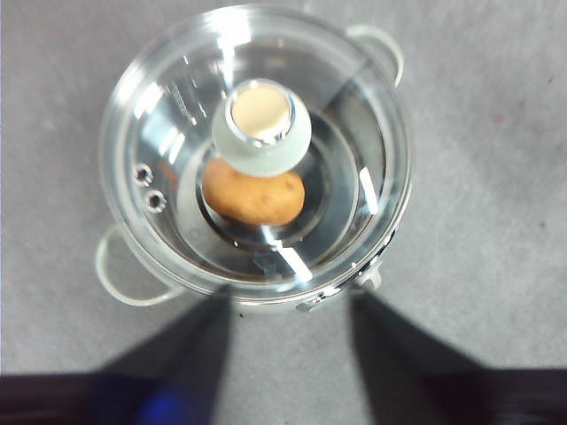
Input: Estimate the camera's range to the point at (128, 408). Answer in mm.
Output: about 65 mm
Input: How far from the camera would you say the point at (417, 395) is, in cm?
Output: about 8.0 cm
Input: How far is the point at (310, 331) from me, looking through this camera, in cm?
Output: about 42.3 cm
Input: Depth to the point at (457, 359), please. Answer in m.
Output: about 0.083 m
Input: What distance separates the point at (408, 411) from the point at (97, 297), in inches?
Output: about 16.2 in
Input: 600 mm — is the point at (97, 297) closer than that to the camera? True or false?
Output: true
